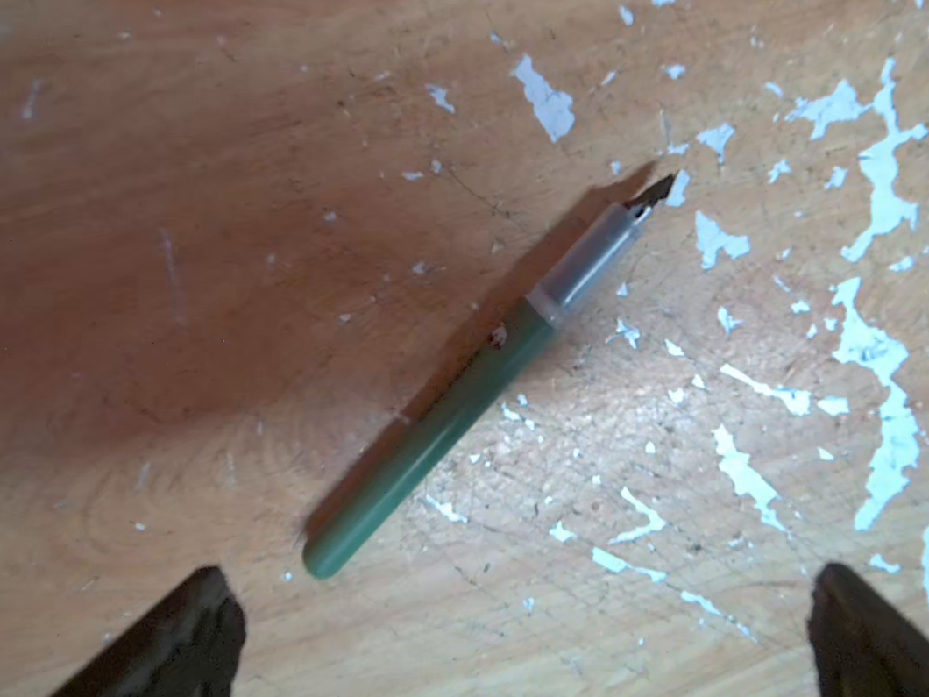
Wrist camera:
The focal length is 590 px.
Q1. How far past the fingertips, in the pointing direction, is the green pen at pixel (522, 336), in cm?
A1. 5.3

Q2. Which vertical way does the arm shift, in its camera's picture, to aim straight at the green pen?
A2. up

